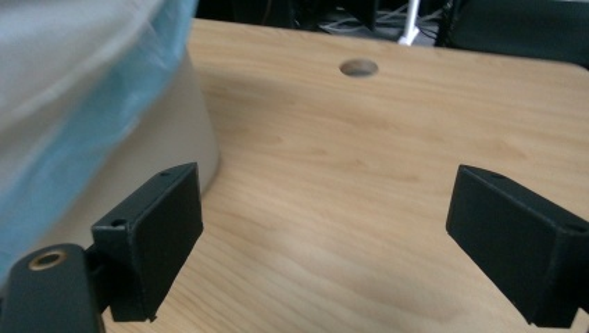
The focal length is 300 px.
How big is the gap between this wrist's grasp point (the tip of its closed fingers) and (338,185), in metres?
0.153

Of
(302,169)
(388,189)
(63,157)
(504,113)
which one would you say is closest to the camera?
(63,157)

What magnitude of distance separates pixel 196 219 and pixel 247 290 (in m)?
0.133

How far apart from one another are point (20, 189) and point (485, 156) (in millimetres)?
324

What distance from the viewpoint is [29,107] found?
4.89 inches

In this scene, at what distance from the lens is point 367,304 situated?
0.628 feet

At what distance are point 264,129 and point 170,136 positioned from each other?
12.6cm

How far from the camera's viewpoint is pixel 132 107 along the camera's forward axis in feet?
0.538

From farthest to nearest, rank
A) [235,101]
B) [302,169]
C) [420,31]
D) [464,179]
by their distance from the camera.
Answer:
1. [420,31]
2. [235,101]
3. [302,169]
4. [464,179]

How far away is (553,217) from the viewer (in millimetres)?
63

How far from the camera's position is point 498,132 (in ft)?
0.944

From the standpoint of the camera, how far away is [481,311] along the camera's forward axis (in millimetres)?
182

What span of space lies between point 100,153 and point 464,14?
3.426ft

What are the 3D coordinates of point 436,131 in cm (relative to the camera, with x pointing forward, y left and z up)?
(29.7, -14.1, 3.5)

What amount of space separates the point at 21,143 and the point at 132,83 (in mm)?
55

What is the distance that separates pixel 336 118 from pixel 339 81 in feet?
0.251

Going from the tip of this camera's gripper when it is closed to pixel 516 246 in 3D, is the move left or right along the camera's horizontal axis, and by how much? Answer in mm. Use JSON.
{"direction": "right", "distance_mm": 43}

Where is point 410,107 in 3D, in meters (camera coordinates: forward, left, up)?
(0.327, -0.126, 0.064)

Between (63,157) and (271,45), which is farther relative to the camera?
(271,45)

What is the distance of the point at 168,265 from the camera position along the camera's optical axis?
75 millimetres

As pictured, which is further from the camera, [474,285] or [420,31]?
[420,31]

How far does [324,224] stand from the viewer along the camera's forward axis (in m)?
0.236

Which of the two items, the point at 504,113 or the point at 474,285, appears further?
the point at 504,113

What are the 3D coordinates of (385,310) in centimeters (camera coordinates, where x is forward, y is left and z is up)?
(18.8, -5.7, -9.0)

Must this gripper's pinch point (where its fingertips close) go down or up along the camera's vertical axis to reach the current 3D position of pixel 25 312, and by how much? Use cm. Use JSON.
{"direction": "down", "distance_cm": 1.6}

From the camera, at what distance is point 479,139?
283 millimetres

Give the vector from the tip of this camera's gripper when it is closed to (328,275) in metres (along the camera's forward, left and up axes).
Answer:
(0.095, -0.015, -0.069)
